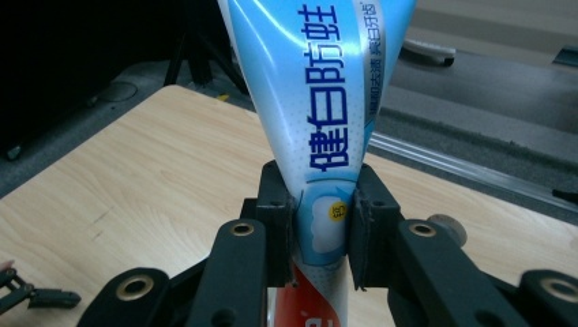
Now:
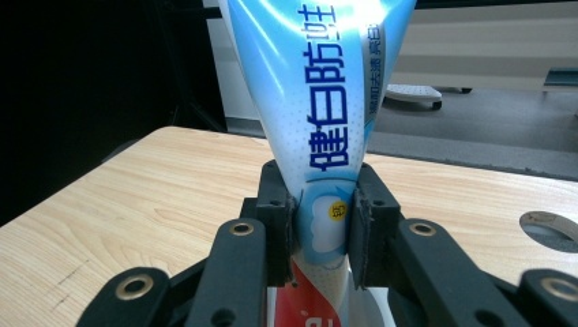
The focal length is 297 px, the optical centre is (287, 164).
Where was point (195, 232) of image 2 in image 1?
[191, 195]
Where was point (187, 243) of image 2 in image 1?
[184, 203]
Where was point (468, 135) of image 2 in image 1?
[469, 99]
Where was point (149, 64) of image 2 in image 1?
out of view
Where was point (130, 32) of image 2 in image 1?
out of view
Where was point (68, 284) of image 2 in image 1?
[101, 223]
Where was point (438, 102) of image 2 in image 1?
[450, 59]
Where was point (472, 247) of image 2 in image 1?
hidden
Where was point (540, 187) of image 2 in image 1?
[456, 194]
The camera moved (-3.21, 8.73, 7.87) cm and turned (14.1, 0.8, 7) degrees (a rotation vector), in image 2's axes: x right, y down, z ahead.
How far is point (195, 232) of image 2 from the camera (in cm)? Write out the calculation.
Match in image 1: (191, 195)
Lens distortion: small
With the camera's turn undone = (191, 195) rotated by (-14.1, -0.8, -7) degrees = (190, 286)
Parallax in y = 286 - 232 = 54 px
Pixels from centre = 286 - 164 = 122 px
Depth = (focal length * move down - pixels from centre * move ahead) / parallax = (297 * 8.73 - 122 * 7.87) / 54 = (2592.81 - 960.14) / 54 = 1632.67 / 54 = 30.2 cm
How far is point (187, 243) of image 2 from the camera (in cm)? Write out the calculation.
Match in image 1: (184, 203)
Lens distortion: small
With the camera's turn undone = (184, 203) rotated by (-14.1, -0.8, -7) degrees = (182, 296)
Parallax in y = 296 - 243 = 53 px
Pixels from centre = 296 - 164 = 132 px
Depth = (focal length * move down - pixels from centre * move ahead) / parallax = (297 * 8.73 - 132 * 7.87) / 53 = (2592.81 - 1038.84) / 53 = 1553.97 / 53 = 29.3 cm
